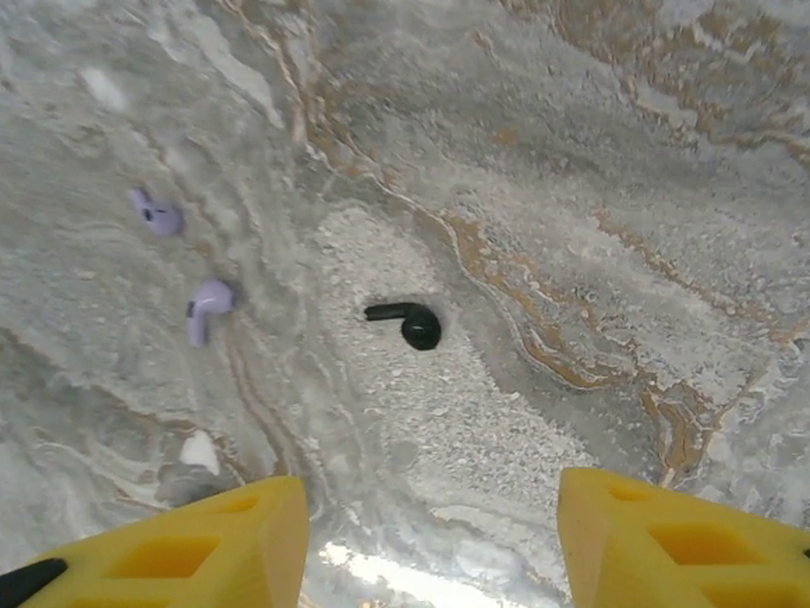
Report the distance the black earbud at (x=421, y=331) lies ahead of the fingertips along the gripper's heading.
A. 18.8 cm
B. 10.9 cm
B

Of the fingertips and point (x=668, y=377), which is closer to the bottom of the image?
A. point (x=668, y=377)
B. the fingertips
B

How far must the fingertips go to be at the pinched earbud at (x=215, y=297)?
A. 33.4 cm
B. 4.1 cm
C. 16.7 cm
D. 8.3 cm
C

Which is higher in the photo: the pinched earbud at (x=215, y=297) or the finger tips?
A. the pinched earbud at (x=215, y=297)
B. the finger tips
A

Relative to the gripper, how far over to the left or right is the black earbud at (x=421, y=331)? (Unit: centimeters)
left by 0.2 cm

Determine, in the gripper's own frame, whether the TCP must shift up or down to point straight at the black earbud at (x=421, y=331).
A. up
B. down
B

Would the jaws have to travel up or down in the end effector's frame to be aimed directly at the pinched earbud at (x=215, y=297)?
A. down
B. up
A

